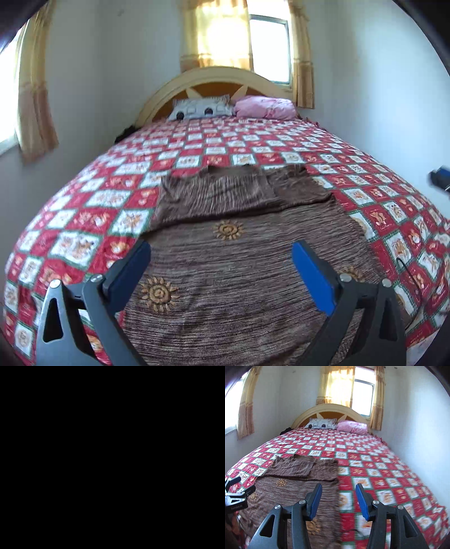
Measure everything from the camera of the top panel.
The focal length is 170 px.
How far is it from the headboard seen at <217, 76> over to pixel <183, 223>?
176.8 cm
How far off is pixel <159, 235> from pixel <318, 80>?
235.9 cm
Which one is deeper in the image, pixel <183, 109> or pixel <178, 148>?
pixel <183, 109>
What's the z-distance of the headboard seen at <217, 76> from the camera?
153.2 cm
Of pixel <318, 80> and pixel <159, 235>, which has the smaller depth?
pixel <159, 235>
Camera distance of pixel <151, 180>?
48.6 cm
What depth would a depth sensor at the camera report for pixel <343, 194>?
36.5 cm
